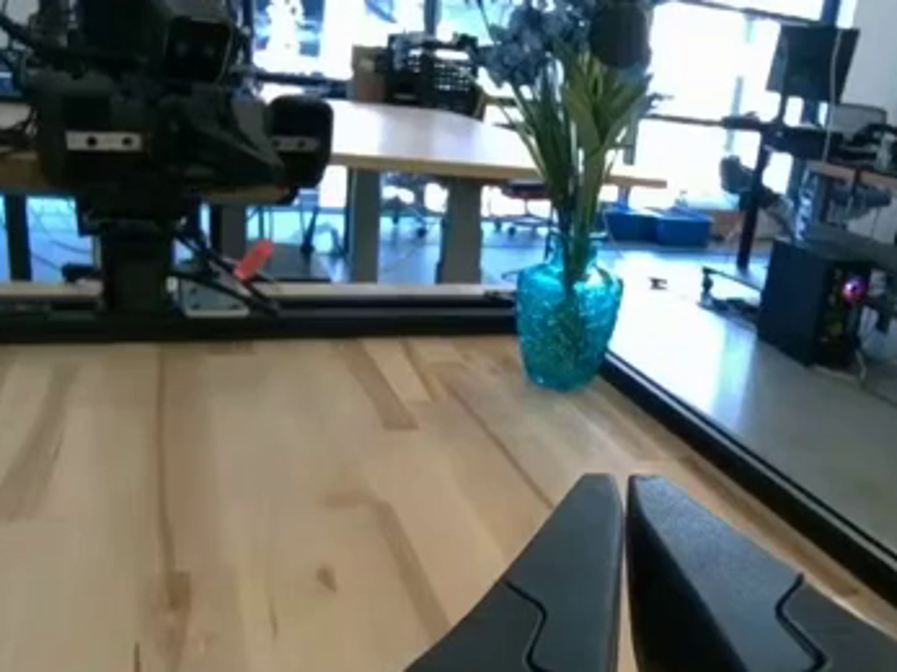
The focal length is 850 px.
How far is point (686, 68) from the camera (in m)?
4.856
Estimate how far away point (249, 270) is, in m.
0.789
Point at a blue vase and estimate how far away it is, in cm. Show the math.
Pixel: (567, 308)
Edge pixels: (518, 312), (616, 312)
Span in the image = 616 - 518 = 98 px
Physical span ≈ 7.9 cm
Distance = focal length × physical span / span in the image = 850 × 7.9 / 98 = 68.5 cm
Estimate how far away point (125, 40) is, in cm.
54.5
